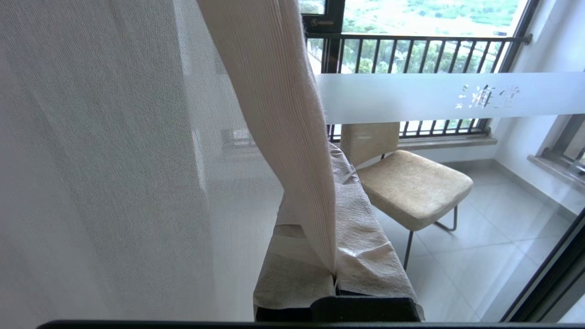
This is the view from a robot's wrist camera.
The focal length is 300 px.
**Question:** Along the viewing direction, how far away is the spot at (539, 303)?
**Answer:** 795 mm.

